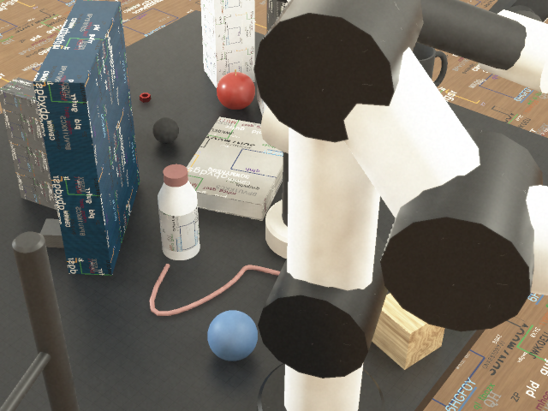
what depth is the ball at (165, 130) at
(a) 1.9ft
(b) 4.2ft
(b) 4.2ft
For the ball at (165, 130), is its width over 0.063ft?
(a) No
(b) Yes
(b) Yes
